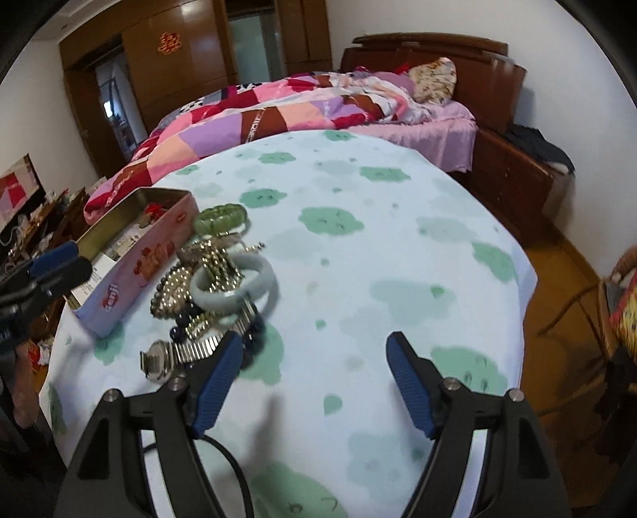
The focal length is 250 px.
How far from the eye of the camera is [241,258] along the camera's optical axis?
0.719 feet

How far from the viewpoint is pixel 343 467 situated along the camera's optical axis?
0.335ft

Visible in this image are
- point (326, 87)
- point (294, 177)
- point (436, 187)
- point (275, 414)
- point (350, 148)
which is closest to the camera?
point (275, 414)

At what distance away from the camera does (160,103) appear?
6.868 ft

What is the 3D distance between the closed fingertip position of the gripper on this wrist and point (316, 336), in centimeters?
4.1

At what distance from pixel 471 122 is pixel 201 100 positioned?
1.957 metres

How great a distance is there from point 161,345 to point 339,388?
13.5cm

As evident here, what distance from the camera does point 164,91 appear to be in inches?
78.98

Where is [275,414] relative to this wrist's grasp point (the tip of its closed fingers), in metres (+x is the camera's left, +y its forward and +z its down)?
(0.023, 0.003, 0.052)

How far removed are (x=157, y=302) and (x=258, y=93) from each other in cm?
118.5

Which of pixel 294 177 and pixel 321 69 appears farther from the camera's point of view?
pixel 321 69

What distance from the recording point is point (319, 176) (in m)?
0.319

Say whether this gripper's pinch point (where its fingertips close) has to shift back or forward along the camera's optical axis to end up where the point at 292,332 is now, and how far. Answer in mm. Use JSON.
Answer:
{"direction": "forward", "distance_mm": 45}

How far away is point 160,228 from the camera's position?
22.6cm

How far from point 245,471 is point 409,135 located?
1.176 metres

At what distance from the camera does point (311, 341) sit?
167 millimetres

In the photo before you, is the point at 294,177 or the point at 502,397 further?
the point at 294,177

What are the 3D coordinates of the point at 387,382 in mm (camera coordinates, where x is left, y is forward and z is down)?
(-48, 136, 69)

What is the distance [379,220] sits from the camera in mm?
244

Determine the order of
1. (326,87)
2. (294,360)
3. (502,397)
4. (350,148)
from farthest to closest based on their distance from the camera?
(326,87) > (350,148) > (294,360) > (502,397)

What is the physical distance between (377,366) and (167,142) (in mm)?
1040

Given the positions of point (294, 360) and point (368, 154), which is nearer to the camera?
point (294, 360)

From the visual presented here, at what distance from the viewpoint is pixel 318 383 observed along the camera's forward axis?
145mm

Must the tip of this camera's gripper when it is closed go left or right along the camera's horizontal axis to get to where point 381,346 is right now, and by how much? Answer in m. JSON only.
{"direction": "right", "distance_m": 0.046}

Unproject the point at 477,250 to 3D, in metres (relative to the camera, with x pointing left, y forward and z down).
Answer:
(-0.157, 0.192, -0.021)

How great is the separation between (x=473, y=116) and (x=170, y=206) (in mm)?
1570

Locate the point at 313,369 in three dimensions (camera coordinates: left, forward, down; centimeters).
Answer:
(-0.2, 15.2, 6.4)
